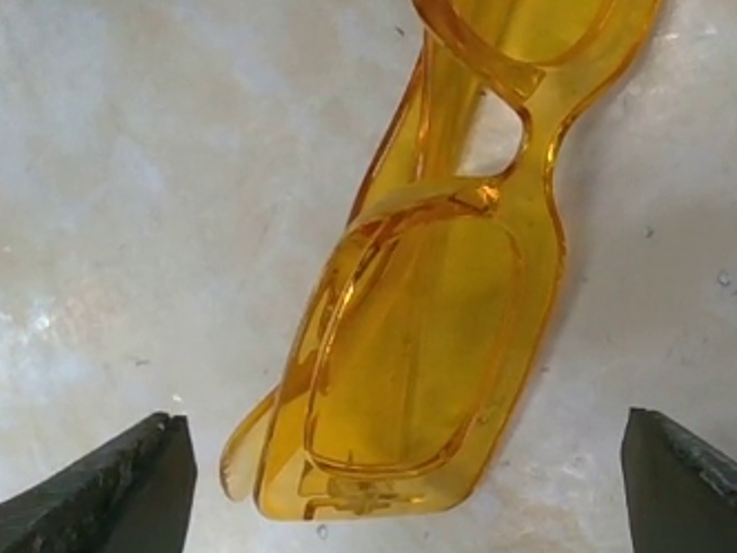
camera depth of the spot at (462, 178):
16.8 cm
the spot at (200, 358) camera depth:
20.1 cm
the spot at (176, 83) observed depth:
19.0 cm
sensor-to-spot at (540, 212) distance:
16.4 cm
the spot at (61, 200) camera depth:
20.8 cm
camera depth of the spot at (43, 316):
21.6 cm
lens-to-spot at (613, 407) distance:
16.8 cm
